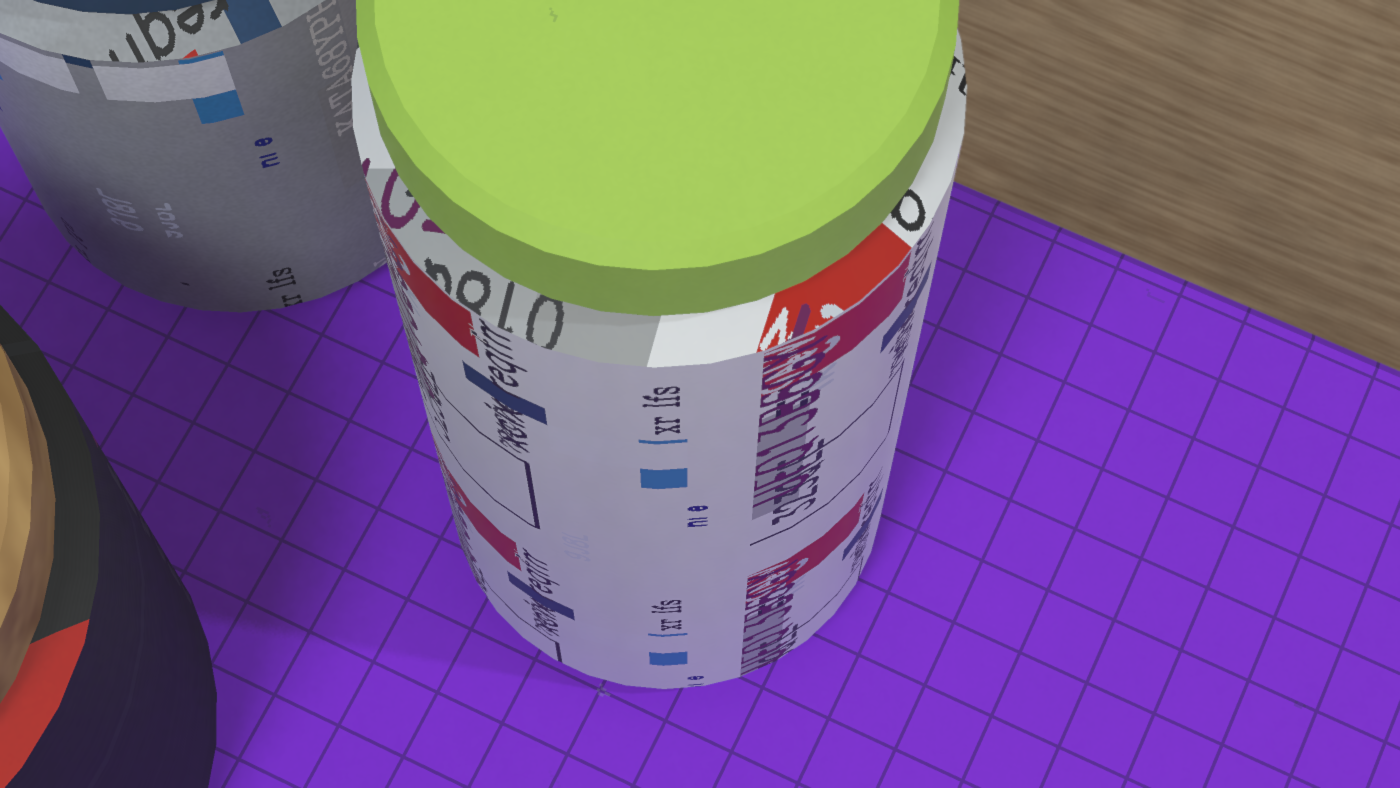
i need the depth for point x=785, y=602 34.9 centimeters
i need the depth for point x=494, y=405 28.4 centimeters
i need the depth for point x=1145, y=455 39.4 centimeters
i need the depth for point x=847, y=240 25.2 centimeters
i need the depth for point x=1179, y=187 117.6 centimeters
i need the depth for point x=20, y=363 30.2 centimeters
